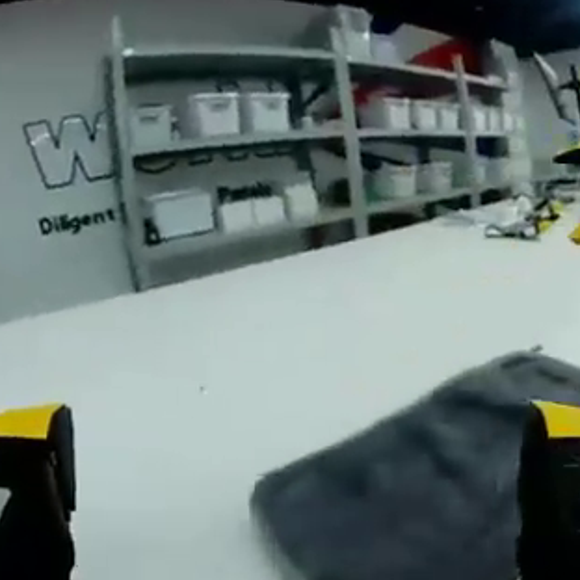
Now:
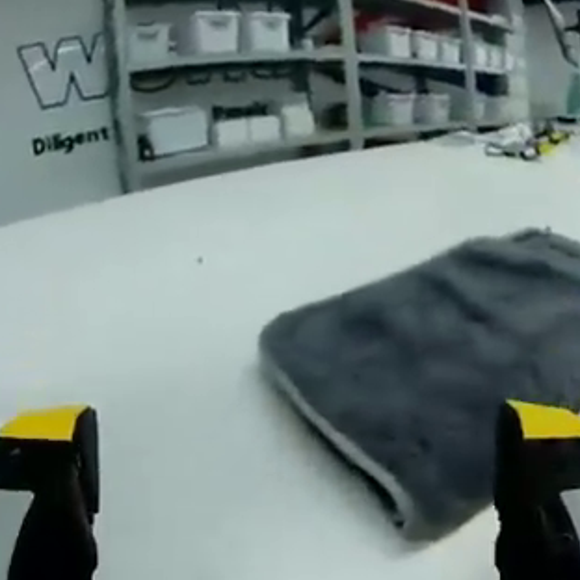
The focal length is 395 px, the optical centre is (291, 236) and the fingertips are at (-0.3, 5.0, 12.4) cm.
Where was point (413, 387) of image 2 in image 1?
[390, 551]
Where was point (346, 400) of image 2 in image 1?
[329, 566]
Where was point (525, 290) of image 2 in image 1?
[503, 437]
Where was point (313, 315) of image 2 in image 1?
[298, 475]
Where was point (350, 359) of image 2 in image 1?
[332, 522]
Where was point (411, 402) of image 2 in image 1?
[384, 566]
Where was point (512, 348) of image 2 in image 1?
[481, 508]
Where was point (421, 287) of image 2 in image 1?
[400, 440]
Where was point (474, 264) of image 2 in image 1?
[457, 407]
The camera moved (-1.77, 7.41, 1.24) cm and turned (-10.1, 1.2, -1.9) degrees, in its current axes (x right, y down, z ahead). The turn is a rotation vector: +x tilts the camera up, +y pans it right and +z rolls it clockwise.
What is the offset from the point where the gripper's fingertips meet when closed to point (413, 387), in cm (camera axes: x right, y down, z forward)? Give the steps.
Match in image 1: (390, 551)
Lens distortion: too large to triangulate
Depth: about 19.1 cm
Right of the camera: about 6.5 cm
Down from the camera: about 8.0 cm
Offset = (right, down, depth) - fingertips = (6.5, 8.0, 19.1) - (-0.3, 5.0, 12.4) = (6.8, 3.0, 6.7) cm
Would the fingertips close on that exact spot? no
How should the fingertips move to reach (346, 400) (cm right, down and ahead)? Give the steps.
Match in image 1: (329, 566)
Lens distortion: too large to triangulate
Depth: about 19.0 cm
Right of the camera: about 2.8 cm
Down from the camera: about 8.5 cm
Offset = (right, down, depth) - fingertips = (2.8, 8.5, 19.0) - (-0.3, 5.0, 12.4) = (3.1, 3.5, 6.6) cm
Would the fingertips close on that exact spot? no
